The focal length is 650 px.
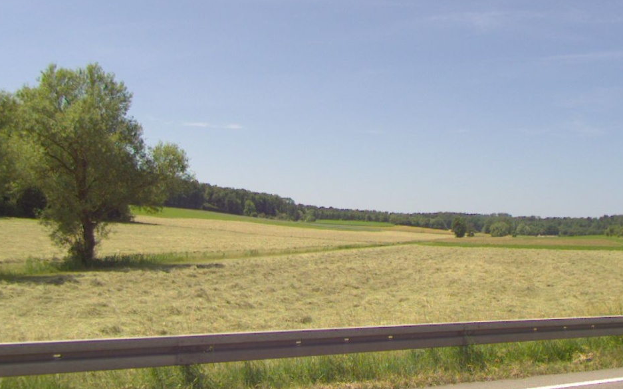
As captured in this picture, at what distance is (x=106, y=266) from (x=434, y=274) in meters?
23.9

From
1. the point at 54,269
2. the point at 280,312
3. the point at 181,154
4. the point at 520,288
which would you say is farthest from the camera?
the point at 181,154

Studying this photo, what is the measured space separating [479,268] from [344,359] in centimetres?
5402

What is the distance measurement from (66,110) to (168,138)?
9636mm

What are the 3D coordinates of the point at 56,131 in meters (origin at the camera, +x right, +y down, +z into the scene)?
(-16.20, -3.79, 41.61)

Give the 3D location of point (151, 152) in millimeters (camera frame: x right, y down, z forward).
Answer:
(-11942, -2916, 48906)

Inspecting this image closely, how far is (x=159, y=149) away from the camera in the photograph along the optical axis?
162 feet

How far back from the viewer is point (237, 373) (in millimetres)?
8551

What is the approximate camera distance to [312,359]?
917cm

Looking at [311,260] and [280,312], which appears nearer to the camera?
[280,312]

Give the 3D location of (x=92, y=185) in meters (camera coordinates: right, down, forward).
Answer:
(-15.49, -0.54, 46.00)

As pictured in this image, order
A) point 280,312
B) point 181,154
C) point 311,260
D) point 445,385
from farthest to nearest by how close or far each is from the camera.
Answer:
point 311,260 → point 181,154 → point 280,312 → point 445,385

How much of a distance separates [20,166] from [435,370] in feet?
110

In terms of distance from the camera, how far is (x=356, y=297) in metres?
31.3

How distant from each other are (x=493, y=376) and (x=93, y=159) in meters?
42.8

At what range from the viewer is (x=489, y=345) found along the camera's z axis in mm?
11071

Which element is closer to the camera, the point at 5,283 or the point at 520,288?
the point at 5,283

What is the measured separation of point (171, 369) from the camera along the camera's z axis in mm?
6669

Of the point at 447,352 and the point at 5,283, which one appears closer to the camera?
the point at 447,352

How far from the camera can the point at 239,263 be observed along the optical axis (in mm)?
49749

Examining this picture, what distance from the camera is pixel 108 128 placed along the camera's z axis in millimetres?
50511

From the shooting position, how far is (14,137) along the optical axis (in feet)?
140

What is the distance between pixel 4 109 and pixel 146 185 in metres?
19.6
